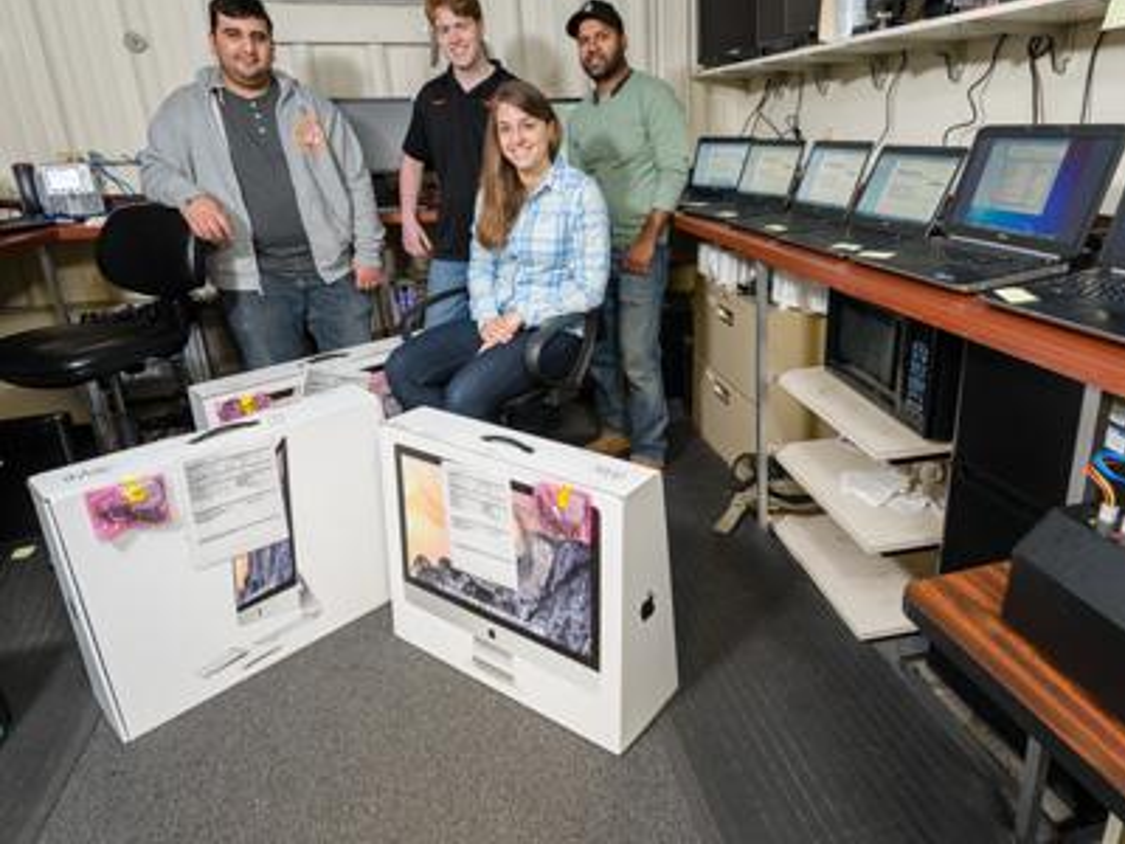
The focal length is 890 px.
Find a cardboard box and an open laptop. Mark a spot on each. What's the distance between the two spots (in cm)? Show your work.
Cardboard box: pixel (217, 552), depth ≈ 173.9 cm
Open laptop: pixel (1016, 206), depth ≈ 166.1 cm
Difference across the image ≈ 167.0 cm
Depth difference = 173.9 - 166.1 = 7.8 cm
Distance = sqrt(difference across the image^2 + depth difference^2) = sqrt(167.0^2 + 7.8^2) = 167.2 cm
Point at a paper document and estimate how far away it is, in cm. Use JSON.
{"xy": [234, 499], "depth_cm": 174.8}
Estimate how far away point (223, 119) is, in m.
2.329
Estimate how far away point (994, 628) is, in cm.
107.3
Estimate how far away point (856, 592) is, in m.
1.989
